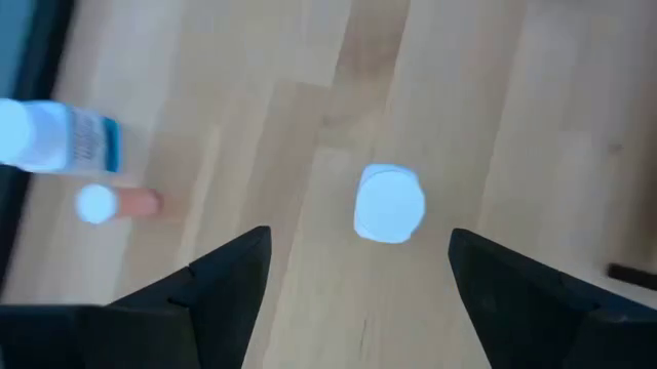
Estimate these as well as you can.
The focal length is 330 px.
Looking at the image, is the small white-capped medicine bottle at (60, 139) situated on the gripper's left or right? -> Left, no doubt.
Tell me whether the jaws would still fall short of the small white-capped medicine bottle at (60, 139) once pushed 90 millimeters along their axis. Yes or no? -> Yes.
